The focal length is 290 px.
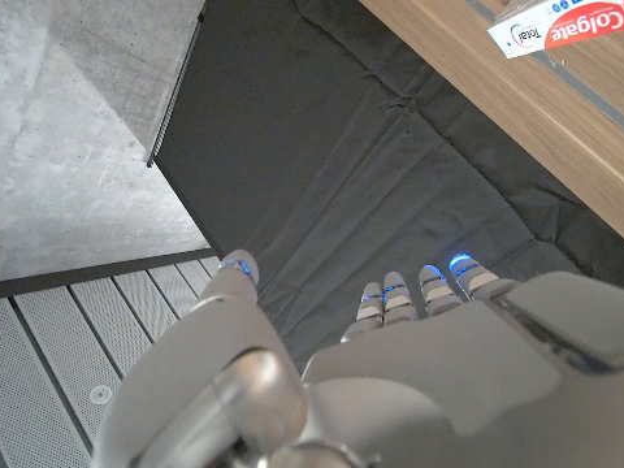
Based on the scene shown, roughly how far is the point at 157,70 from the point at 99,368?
1123 millimetres

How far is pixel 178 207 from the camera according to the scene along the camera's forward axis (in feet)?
5.485

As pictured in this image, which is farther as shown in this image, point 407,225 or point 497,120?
point 407,225

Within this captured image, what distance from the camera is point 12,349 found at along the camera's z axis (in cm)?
109.2

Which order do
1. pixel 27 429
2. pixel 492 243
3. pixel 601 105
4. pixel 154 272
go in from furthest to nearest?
pixel 154 272 > pixel 27 429 > pixel 492 243 > pixel 601 105

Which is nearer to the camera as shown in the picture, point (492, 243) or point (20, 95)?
point (492, 243)

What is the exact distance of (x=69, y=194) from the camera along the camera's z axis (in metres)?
1.161

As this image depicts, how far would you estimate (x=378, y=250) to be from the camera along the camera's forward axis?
2.596 feet

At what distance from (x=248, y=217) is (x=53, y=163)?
70.1cm

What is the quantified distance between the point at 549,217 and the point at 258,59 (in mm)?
882

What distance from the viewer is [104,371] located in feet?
4.032

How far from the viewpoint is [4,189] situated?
0.986 metres

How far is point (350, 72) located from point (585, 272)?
0.685m

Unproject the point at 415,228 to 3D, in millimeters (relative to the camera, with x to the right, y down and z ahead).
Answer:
(268, -13, 735)

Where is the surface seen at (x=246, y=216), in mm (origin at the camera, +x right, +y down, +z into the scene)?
(-226, -54, 1015)

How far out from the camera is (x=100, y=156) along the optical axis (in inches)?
45.23

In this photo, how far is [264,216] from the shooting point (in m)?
0.975

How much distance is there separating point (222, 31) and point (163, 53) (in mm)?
234

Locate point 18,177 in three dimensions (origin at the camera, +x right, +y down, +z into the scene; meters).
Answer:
(-0.964, -0.169, 0.993)

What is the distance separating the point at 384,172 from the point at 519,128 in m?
0.313

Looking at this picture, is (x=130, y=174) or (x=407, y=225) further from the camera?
(x=130, y=174)

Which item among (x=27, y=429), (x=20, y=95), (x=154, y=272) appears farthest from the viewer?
(x=154, y=272)

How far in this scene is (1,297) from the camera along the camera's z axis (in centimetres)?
118.0
